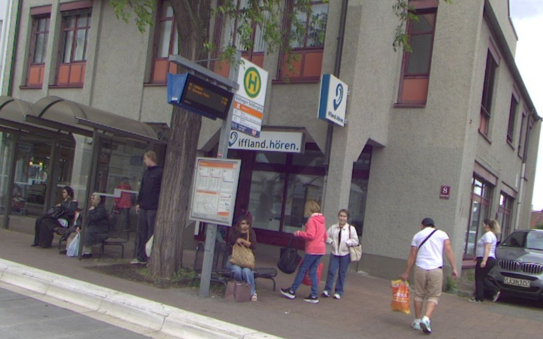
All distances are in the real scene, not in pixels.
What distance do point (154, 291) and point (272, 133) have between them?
257 inches

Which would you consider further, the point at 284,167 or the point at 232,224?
the point at 284,167

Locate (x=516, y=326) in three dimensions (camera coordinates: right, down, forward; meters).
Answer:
(3.95, 2.44, 8.36)

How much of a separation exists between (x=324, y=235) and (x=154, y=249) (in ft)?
9.29

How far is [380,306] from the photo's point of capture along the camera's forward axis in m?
8.71

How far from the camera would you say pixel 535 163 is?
2355cm

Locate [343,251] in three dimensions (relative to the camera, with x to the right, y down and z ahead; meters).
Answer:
(1.22, 1.33, 8.86)

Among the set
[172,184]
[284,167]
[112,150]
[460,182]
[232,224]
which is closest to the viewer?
[232,224]

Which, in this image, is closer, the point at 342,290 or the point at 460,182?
the point at 342,290

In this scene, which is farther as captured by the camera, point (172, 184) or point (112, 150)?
point (112, 150)

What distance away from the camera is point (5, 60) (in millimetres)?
17495

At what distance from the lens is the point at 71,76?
53.0ft

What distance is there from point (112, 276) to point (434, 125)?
7767mm

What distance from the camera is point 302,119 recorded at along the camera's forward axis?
11494 millimetres

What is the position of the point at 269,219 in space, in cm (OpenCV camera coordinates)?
(-5, 143, 1583)

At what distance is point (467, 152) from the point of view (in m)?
13.3

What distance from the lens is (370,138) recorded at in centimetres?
1186

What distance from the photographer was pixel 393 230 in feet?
40.6

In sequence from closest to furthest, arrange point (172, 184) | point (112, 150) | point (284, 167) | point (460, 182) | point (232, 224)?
1. point (232, 224)
2. point (172, 184)
3. point (460, 182)
4. point (284, 167)
5. point (112, 150)

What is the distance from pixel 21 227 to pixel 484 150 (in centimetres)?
1295

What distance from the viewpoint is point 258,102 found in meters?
8.22

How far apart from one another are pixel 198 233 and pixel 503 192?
37.7 feet

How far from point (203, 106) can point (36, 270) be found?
129 inches
